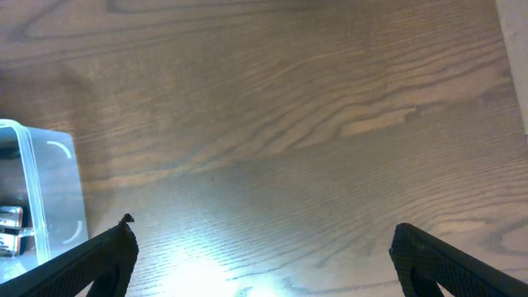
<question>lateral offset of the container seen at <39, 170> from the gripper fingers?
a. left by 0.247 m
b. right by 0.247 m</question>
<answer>a</answer>
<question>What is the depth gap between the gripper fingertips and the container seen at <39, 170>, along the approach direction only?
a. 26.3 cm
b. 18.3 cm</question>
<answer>b</answer>
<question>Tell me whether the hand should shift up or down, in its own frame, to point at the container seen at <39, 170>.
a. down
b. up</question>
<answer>a</answer>
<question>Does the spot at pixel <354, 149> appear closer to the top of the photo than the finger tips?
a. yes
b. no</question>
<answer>a</answer>
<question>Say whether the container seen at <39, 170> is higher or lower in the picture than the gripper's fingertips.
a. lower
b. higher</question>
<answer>b</answer>
